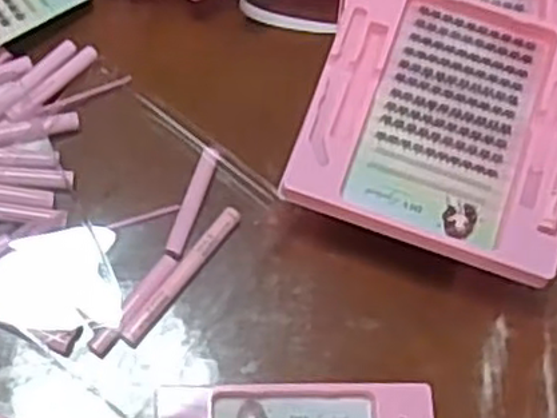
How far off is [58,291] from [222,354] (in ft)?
0.416

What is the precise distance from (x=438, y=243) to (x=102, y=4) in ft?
1.082

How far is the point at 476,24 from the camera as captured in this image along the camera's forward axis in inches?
26.81

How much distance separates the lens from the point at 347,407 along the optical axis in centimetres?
60.5

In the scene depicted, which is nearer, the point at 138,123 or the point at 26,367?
the point at 26,367

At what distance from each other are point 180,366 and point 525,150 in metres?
0.287

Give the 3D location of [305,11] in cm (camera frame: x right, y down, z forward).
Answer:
(2.0, -15.4, 69.9)

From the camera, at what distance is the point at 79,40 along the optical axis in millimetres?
688

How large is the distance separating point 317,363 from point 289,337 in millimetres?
28

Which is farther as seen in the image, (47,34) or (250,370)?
(47,34)

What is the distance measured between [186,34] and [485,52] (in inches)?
9.04

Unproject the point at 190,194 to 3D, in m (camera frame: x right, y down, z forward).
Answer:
(-0.066, -0.011, 0.644)

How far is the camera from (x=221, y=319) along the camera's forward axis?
2.050 feet

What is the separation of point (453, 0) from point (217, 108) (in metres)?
0.195

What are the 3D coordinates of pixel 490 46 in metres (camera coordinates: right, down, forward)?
(0.156, -0.120, 0.677)

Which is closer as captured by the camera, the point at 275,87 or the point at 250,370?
the point at 250,370

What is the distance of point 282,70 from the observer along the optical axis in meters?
0.697

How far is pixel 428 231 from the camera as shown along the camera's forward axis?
612 mm

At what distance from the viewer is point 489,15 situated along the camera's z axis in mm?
684

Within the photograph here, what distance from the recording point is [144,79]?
2.270ft

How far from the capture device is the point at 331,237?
653 mm
